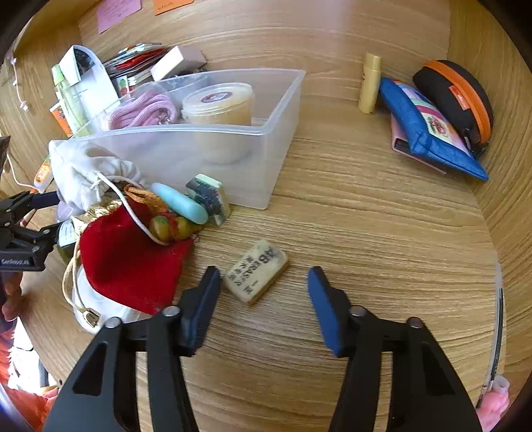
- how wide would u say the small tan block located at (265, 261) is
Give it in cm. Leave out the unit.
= 2.5
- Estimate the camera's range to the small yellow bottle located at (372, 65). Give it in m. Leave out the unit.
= 0.195
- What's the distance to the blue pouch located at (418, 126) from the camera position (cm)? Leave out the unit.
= 14.2
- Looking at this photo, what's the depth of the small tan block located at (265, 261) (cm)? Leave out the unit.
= 12.8
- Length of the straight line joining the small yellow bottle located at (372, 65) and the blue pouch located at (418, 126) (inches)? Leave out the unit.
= 5.4
